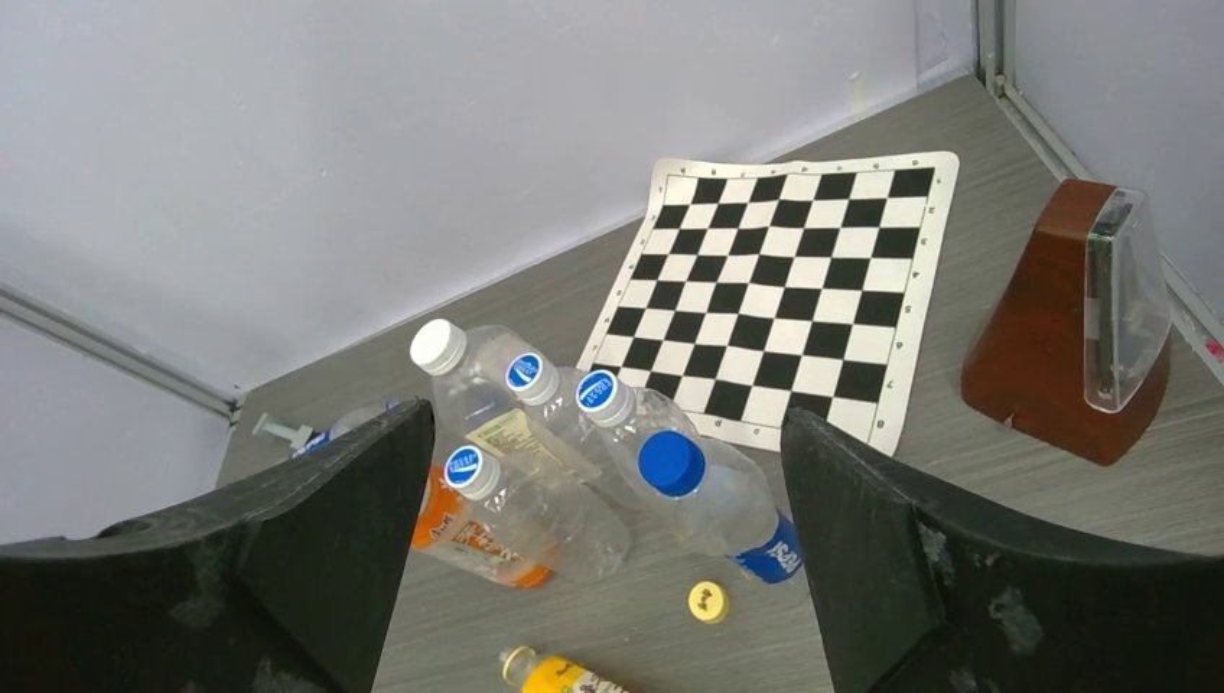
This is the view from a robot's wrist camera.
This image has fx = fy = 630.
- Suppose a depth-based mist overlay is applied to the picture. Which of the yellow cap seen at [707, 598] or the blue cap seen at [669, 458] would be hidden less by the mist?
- the blue cap
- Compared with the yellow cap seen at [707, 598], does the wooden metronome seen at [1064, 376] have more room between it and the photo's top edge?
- no
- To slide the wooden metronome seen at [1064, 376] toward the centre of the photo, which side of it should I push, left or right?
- right
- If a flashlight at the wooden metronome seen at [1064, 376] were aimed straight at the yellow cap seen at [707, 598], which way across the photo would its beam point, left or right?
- left
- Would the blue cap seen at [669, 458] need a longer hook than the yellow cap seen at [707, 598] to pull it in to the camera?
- no
